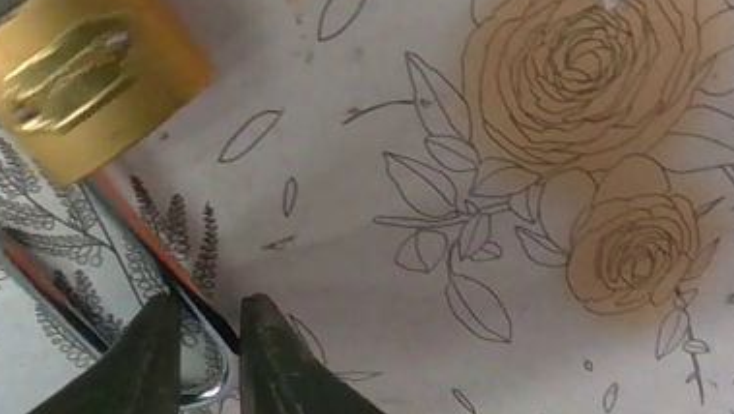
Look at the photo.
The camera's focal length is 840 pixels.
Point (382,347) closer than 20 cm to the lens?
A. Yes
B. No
A.
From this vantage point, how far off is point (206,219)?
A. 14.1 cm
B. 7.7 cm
A.
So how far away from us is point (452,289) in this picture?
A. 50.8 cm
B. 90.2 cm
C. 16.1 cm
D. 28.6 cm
C.
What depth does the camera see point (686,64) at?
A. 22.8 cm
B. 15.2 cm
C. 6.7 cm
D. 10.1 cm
B.
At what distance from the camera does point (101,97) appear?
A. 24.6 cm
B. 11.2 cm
B.
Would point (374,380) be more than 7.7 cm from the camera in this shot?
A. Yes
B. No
A.
